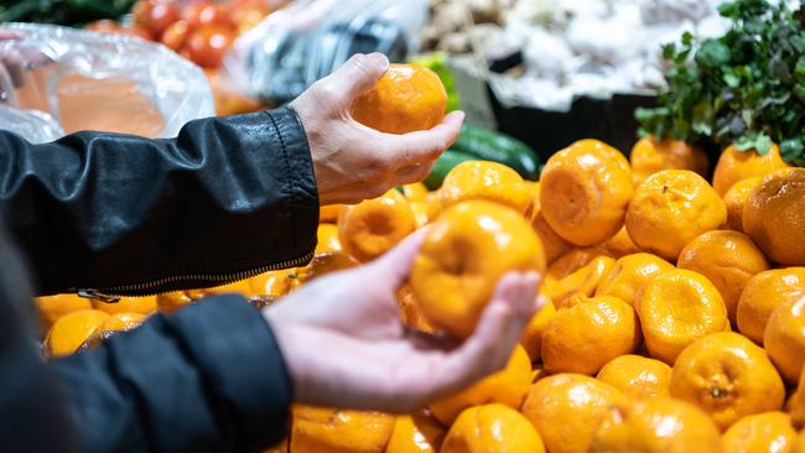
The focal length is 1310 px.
closer one (the orange held in hand at 471,263, the jacket zipper at 178,279) - The orange held in hand
the jacket zipper at 178,279_width - 10mm
the orange held in hand at 471,263 estimated length - 64mm
the jacket zipper at 178,279 end-to-end length - 149mm
the green cucumber at 498,150 distance to camera - 1419mm
